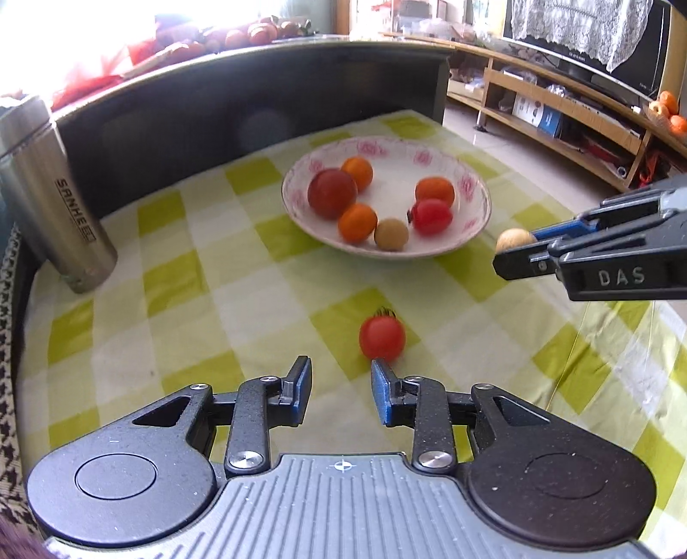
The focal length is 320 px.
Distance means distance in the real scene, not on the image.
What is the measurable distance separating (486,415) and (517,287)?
0.19 metres

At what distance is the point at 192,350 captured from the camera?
20.1 centimetres

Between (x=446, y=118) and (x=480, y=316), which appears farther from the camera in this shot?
(x=446, y=118)

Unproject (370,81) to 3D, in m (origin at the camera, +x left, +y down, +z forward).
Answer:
(-0.038, -0.287, 0.372)

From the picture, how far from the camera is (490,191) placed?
1.028 feet

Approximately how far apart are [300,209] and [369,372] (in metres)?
0.14

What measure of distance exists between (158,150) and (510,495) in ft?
1.30

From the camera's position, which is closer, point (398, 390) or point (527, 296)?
point (398, 390)

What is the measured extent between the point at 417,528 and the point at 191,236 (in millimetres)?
294

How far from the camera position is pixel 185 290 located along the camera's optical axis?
23.6cm

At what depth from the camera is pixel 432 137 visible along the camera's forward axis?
0.38m

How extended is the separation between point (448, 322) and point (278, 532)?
0.20 metres

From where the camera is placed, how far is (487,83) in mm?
1054

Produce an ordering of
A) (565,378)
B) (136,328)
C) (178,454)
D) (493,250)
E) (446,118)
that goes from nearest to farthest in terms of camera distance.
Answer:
1. (178,454)
2. (565,378)
3. (136,328)
4. (493,250)
5. (446,118)

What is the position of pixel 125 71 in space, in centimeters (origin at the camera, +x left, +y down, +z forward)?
(31.8, -32.0, 30.4)

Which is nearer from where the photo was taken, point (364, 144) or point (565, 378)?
point (565, 378)

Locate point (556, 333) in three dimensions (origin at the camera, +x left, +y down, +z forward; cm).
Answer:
(-16.3, 3.3, 20.4)

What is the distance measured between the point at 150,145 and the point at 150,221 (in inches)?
3.48

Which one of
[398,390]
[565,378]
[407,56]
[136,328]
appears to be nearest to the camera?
[398,390]

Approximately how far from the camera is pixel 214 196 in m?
0.32

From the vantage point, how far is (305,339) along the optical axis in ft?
0.69

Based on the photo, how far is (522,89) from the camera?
3.028ft

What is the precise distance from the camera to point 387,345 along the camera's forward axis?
0.18m
